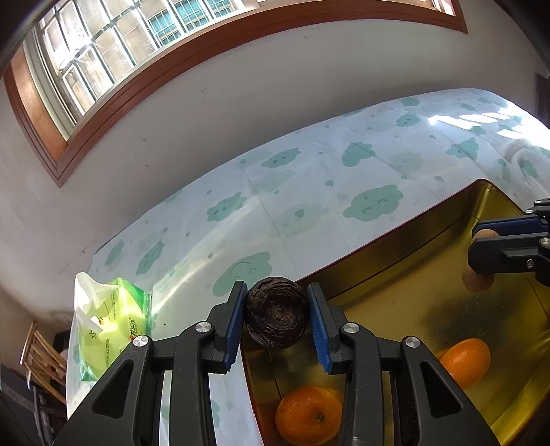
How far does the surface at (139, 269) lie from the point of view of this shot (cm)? roughly 28.3 centimetres
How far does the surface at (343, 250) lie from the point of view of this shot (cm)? roughly 18.7 centimetres
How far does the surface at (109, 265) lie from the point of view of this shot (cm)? roughly 33.7 centimetres
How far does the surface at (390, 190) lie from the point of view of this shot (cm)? roughly 21.0 centimetres
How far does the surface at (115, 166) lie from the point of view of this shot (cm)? roughly 43.9 centimetres
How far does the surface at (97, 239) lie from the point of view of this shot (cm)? roughly 57.5 centimetres
